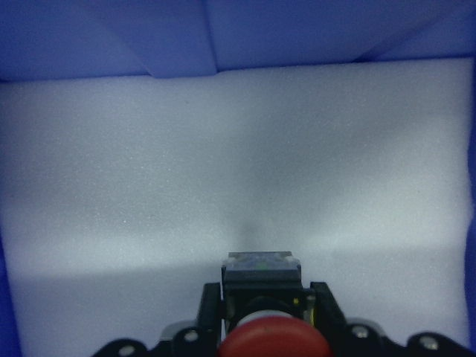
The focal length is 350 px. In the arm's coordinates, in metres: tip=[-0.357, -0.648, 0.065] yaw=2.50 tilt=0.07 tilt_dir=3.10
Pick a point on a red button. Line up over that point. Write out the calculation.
Red button: at (275, 336)
Where the gripper would land: (256, 275)
Offset right in the image ≈ -0.003 m
Offset up in the image ≈ 0.012 m (measured parallel to the ground, though from here the point appears below the landing spot)
Image right, in the arm's axes = (cos(yaw), sin(yaw)) = (cos(2.50), sin(2.50)) = (-0.801, 0.598)
Image up, in the arm's axes = (-sin(yaw), cos(yaw)) = (-0.598, -0.801)
Move = offset right × image right + offset up × image up = -0.003 × (-0.801, 0.598) + 0.012 × (-0.598, -0.801) = (-0.005, -0.011) m
New position = tip + move = (-0.357, -0.648) + (-0.005, -0.011) = (-0.362, -0.659) m
Distance to move = √((-0.005)² + (-0.011)²) = 0.012 m
Lined up already (within 0.02 m)? 0.012 < 0.02, so yes
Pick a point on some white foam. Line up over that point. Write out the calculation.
White foam: at (137, 178)
Where the gripper would land: (256, 275)
Offset right in the image ≈ -0.063 m
Offset up in the image ≈ 0.056 m
Image right, in the arm's axes = (cos(yaw), sin(yaw)) = (cos(2.50), sin(2.50)) = (-0.801, 0.598)
Image up, in the arm's axes = (-sin(yaw), cos(yaw)) = (-0.598, -0.801)
Move = offset right × image right + offset up × image up = -0.063 × (-0.801, 0.598) + 0.056 × (-0.598, -0.801) = (0.017, -0.083) m
New position = tip + move = (-0.357, -0.648) + (0.017, -0.083) = (-0.340, -0.731) m
Distance to move = √(0.017² + (-0.083)²) = 0.085 m
Lined up already (within 0.02 m)? 0.085 ≥ 0.02, so no
